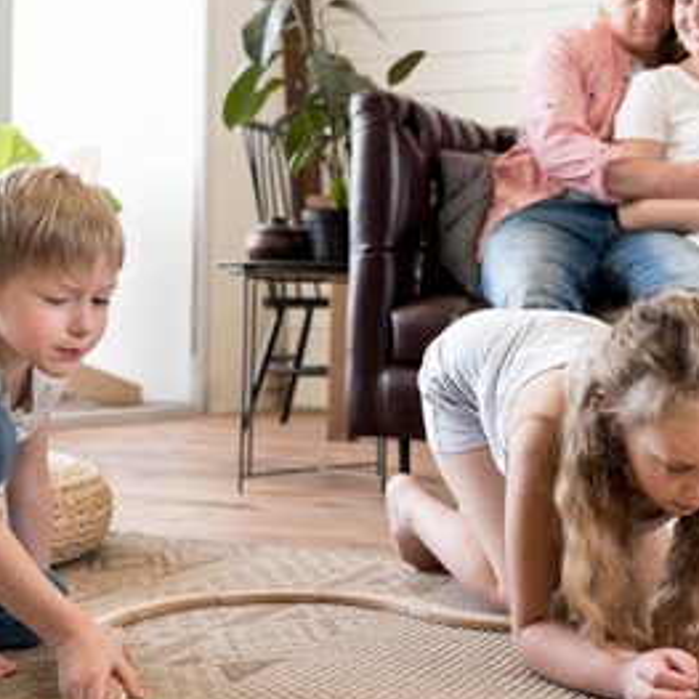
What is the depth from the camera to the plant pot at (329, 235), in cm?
303.9
